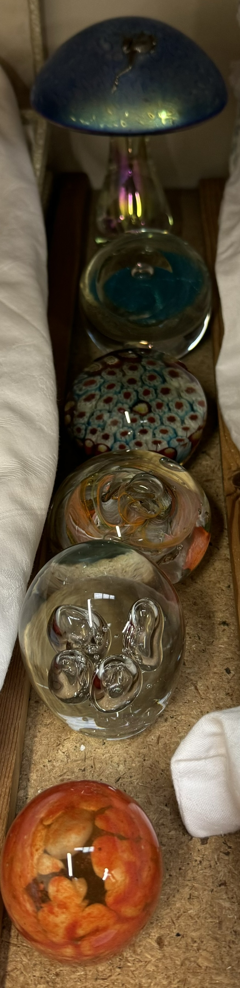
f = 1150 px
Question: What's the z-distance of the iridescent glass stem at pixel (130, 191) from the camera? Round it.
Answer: about 0.75m

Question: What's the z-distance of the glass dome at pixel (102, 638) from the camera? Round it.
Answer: about 0.47m

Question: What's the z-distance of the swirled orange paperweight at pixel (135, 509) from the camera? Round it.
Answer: about 0.52m

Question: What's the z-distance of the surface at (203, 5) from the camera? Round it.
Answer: about 0.77m

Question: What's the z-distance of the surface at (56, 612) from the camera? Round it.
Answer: about 0.47m

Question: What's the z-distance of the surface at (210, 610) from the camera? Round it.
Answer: about 0.54m

